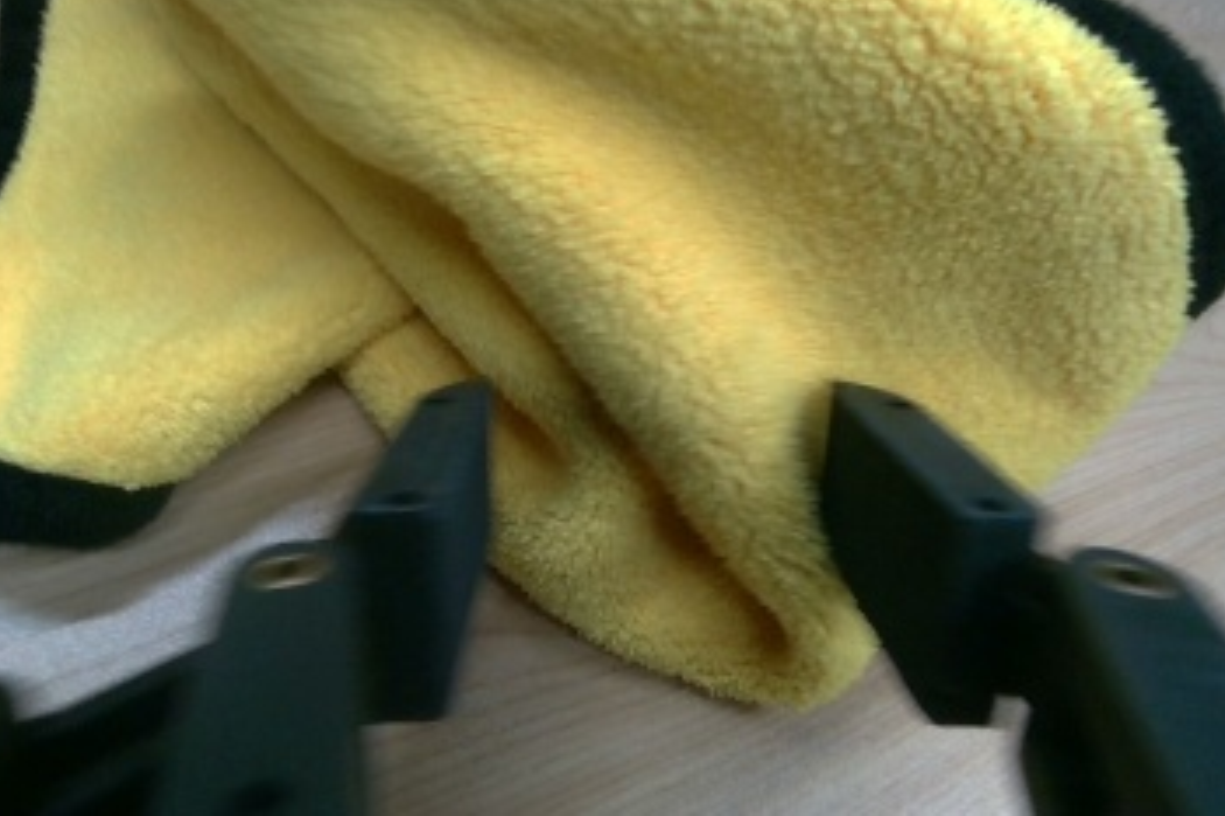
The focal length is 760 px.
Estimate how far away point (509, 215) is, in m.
0.091
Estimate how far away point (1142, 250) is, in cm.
9.2
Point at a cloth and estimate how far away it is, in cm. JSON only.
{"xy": [684, 239], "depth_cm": 9.4}
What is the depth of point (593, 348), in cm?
9.4
